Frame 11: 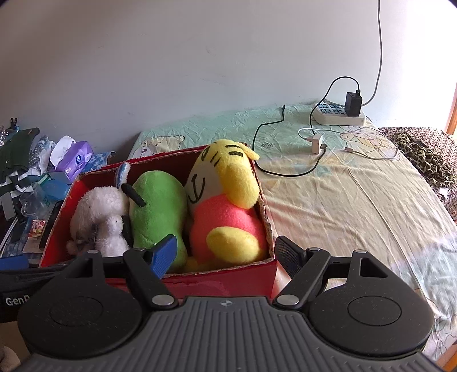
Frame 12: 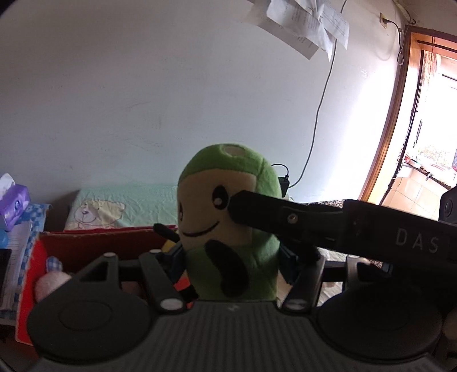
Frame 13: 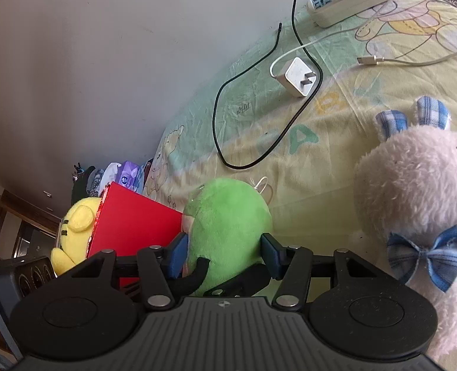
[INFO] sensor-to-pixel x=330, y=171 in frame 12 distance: 108.6 centimeters
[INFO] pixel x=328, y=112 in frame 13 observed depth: 19.5 centimeters
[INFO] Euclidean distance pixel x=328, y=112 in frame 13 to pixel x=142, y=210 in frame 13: 23.3 centimeters
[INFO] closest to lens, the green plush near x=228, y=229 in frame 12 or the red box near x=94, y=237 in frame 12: the green plush
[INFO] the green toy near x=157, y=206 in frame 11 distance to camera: 21.3 centimeters
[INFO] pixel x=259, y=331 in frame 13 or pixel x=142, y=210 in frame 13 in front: pixel x=259, y=331 in frame 13
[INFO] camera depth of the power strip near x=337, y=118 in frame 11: 53.4 centimeters
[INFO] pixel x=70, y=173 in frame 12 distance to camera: 52.7 centimeters
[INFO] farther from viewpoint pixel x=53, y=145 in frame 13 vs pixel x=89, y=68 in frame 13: pixel x=53, y=145 in frame 13
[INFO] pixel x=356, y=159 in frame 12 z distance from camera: 115.3 centimeters
